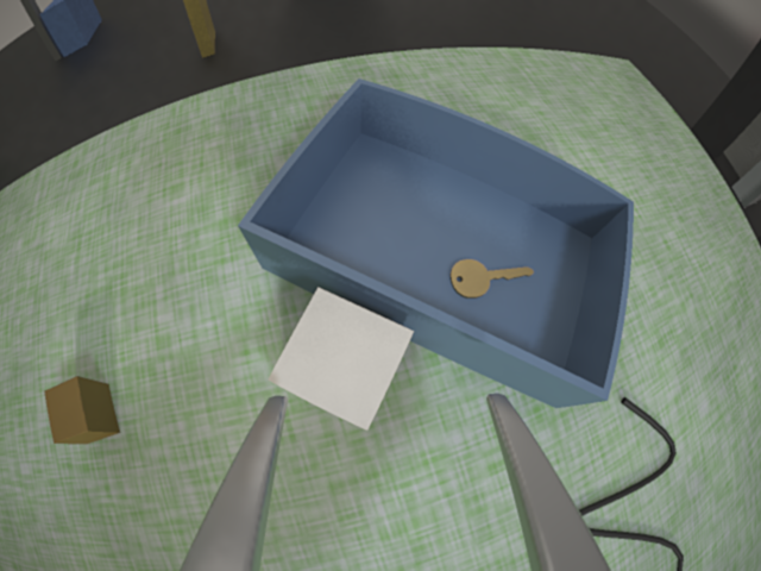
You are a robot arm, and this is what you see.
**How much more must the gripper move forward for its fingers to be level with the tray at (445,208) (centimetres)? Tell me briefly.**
Around 12.8 cm forward.

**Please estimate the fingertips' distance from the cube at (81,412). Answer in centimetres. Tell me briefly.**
About 16.1 cm.

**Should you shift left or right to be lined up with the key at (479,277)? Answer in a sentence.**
That's right.

